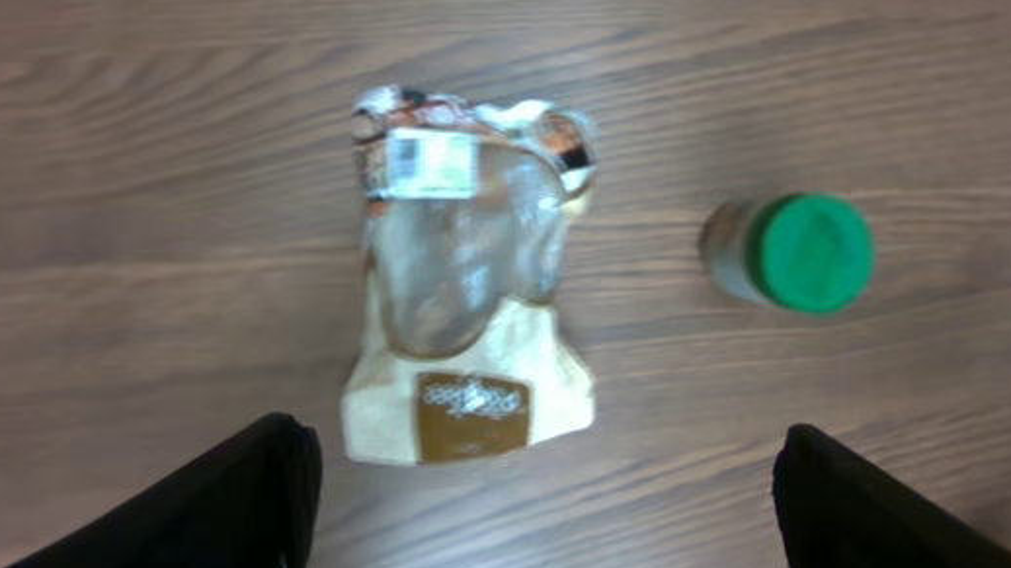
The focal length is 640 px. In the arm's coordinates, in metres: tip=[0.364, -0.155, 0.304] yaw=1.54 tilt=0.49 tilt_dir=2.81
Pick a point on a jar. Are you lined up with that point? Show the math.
Jar: at (783, 244)
Spot straight below the gripper: (464, 288)
Error right in the image ≈ 0.170 m
Error up in the image ≈ 0.027 m
Image right, in the arm's axes = (cos(yaw), sin(yaw)) = (cos(1.54), sin(1.54)) = (0.031, 1.000)
Image up, in the arm's axes = (-sin(yaw), cos(yaw)) = (-1.000, 0.031)
Move = error right × image right + error up × image up = 0.170 × (0.031, 1.000) + 0.027 × (-1.000, 0.031) = (-0.022, 0.171) m
Target = tip + move = (0.364, -0.155) + (-0.022, 0.171) = (0.342, 0.016) m
Distance to move = √((-0.022)² + 0.171²) = 0.172 m
Lined up (within 0.02 m)? 0.172 ≥ 0.02, so no
